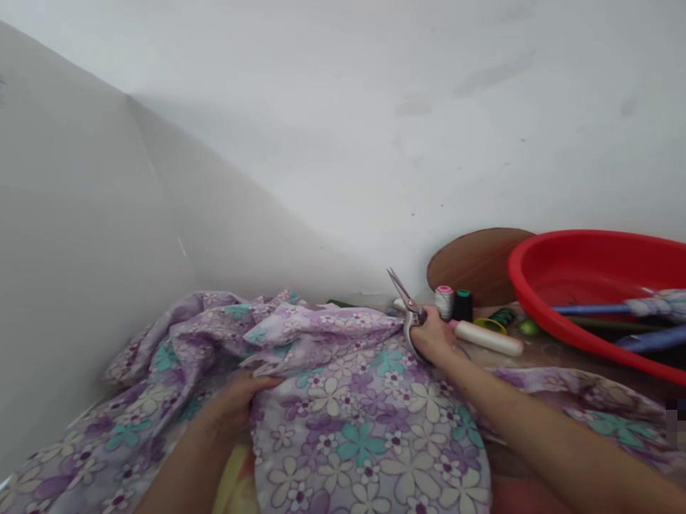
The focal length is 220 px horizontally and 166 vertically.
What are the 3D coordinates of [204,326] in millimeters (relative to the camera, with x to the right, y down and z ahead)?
(-265, 179, 420)

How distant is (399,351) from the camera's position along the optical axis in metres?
0.39

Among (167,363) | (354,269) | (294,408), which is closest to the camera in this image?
(294,408)

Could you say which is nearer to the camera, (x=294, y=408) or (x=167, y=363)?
(x=294, y=408)

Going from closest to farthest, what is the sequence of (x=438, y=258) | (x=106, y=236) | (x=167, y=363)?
1. (x=167, y=363)
2. (x=438, y=258)
3. (x=106, y=236)

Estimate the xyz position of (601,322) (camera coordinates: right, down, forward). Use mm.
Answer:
(463, 157, 422)

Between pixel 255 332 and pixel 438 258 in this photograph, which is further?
pixel 438 258

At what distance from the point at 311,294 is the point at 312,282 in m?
0.06

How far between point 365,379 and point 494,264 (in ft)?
1.48

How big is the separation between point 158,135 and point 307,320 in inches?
28.37

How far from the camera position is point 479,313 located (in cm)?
56.0

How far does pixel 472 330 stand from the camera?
0.47 m

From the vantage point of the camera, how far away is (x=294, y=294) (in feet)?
2.00

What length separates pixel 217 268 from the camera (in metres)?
0.72

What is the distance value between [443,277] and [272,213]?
507 millimetres

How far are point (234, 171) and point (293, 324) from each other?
548 mm

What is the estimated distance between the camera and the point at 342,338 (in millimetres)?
418

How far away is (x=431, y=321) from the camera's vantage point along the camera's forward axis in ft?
1.27

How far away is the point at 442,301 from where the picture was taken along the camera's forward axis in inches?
21.60

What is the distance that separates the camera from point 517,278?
1.365 feet

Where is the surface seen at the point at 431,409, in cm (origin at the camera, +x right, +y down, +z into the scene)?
(11.8, 27.0, 30.6)

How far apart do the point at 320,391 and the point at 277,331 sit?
0.415 ft
